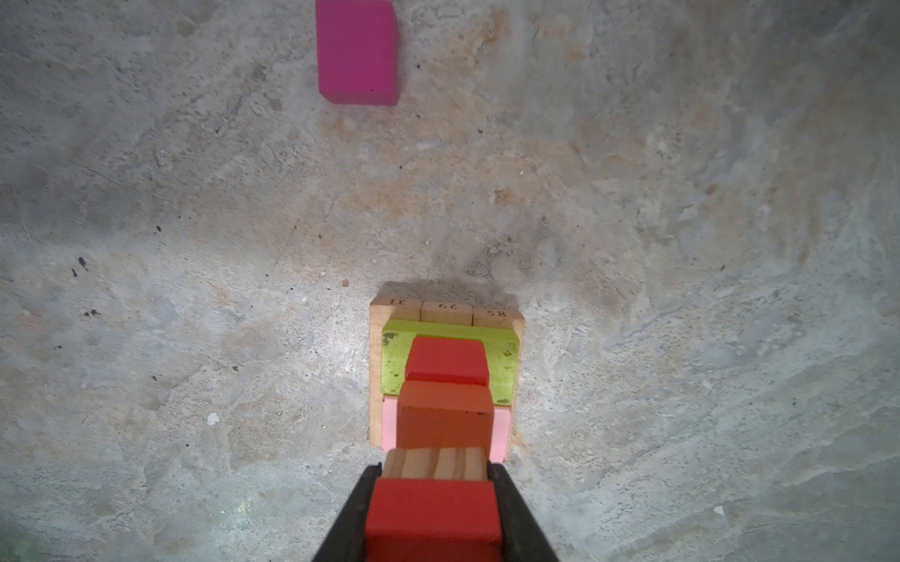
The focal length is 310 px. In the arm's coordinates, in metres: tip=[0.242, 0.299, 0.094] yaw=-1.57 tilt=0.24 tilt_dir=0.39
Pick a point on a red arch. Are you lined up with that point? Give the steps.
Red arch: pixel (446, 359)
Spot straight below the gripper: (444, 363)
Gap right in the picture: about 0.003 m
Gap up in the picture: about 0.024 m
Picture right, in the arm's axes = (cos(yaw), sin(yaw)) = (cos(-1.57), sin(-1.57)) = (0.001, -1.000)
Picture up, in the arm's axes = (-sin(yaw), cos(yaw)) = (1.000, 0.001)
Move = gap right * picture right + gap up * picture up = 0.003 * (0.001, -1.000) + 0.024 * (1.000, 0.001) = (0.024, -0.003) m
Goal = tip + move = (0.242, 0.299) + (0.024, -0.003) = (0.266, 0.296) m
Distance to move = sqrt(0.024^2 + (-0.003)^2) = 0.024 m
Lined up (within 0.02 m)? 0.024 >= 0.02, so no
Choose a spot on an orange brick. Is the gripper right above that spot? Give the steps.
Orange brick: pixel (444, 413)
Spot straight below the gripper: (444, 363)
Gap right in the picture: about 0.004 m
Gap up in the picture: about 0.018 m (measured in the arm's xy plane; from this camera angle, the point appears below the landing spot)
Picture right, in the arm's axes = (cos(yaw), sin(yaw)) = (cos(-1.57), sin(-1.57)) = (0.001, -1.000)
Picture up, in the arm's axes = (-sin(yaw), cos(yaw)) = (1.000, 0.001)
Move = gap right * picture right + gap up * picture up = 0.004 * (0.001, -1.000) + 0.018 * (1.000, 0.001) = (0.018, -0.004) m
Goal = tip + move = (0.242, 0.299) + (0.018, -0.004) = (0.260, 0.295) m
Distance to move = sqrt(0.018^2 + (-0.004)^2) = 0.018 m
Lined up (within 0.02 m)? 0.018 < 0.02, so yes
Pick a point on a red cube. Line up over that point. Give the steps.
Red cube: pixel (434, 516)
Spot straight below the gripper: (444, 363)
Gap right in the picture: about 0.003 m
Gap up in the picture: about 0.009 m (measured in the arm's xy plane; from this camera angle, the point appears below the landing spot)
Picture right, in the arm's axes = (cos(yaw), sin(yaw)) = (cos(-1.57), sin(-1.57)) = (0.001, -1.000)
Picture up, in the arm's axes = (-sin(yaw), cos(yaw)) = (1.000, 0.001)
Move = gap right * picture right + gap up * picture up = 0.003 * (0.001, -1.000) + 0.009 * (1.000, 0.001) = (0.009, -0.003) m
Goal = tip + move = (0.242, 0.299) + (0.009, -0.003) = (0.251, 0.296) m
Distance to move = sqrt(0.009^2 + (-0.003)^2) = 0.009 m
Lined up before moving (within 0.02 m)? 0.009 < 0.02, so yes
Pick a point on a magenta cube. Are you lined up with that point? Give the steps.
Magenta cube: pixel (357, 50)
Spot straight below the gripper: (444, 363)
Gap right in the picture: about -0.033 m
Gap up in the picture: about 0.132 m
Picture right, in the arm's axes = (cos(yaw), sin(yaw)) = (cos(-1.57), sin(-1.57)) = (0.001, -1.000)
Picture up, in the arm's axes = (-sin(yaw), cos(yaw)) = (1.000, 0.001)
Move = gap right * picture right + gap up * picture up = -0.033 * (0.001, -1.000) + 0.132 * (1.000, 0.001) = (0.132, 0.033) m
Goal = tip + move = (0.242, 0.299) + (0.132, 0.033) = (0.374, 0.332) m
Distance to move = sqrt(0.132^2 + 0.033^2) = 0.136 m
Lined up (within 0.02 m)? 0.136 >= 0.02, so no
